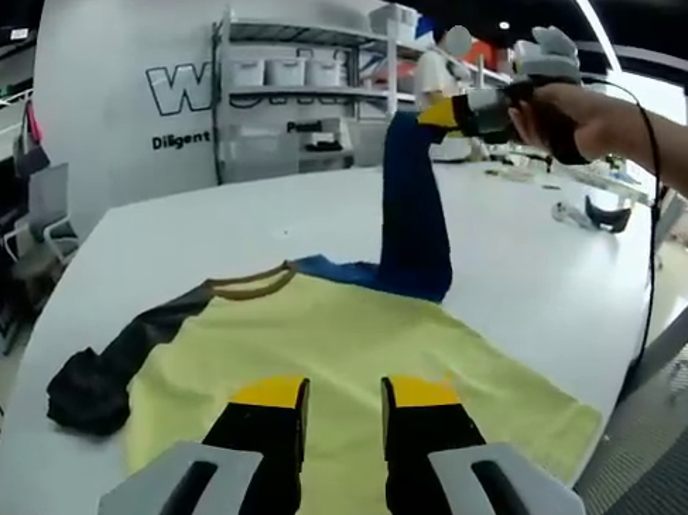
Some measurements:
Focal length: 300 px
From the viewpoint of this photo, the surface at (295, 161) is 2.03 meters away.
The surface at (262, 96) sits 2.43 meters from the camera.
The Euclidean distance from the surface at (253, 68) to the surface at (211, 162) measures 0.97 meters.
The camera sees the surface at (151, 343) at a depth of 0.26 meters.
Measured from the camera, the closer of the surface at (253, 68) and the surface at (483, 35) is the surface at (253, 68).
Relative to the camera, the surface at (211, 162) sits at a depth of 2.42 meters.
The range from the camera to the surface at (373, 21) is 2.50 meters.
